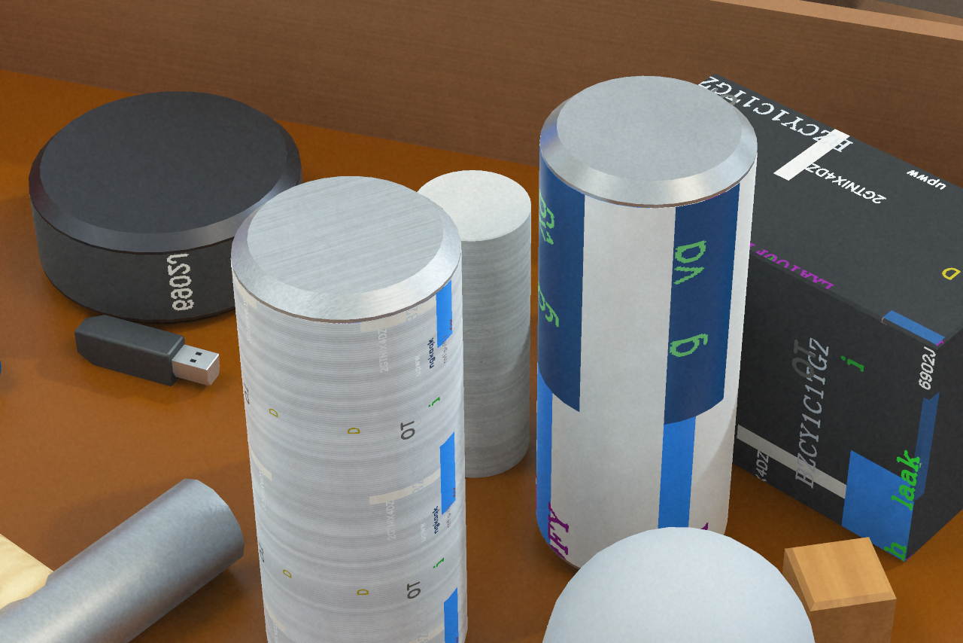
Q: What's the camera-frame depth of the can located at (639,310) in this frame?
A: 57.1 cm
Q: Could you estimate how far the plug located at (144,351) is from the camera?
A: 69.5 cm
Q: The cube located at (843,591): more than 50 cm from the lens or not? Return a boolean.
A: true
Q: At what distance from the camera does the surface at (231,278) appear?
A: 71.5 cm
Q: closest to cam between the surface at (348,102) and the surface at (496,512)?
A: the surface at (496,512)
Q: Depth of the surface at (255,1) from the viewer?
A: 78.1 cm
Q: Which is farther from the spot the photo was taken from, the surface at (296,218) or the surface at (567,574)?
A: the surface at (567,574)
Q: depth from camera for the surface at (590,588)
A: 55.3 cm
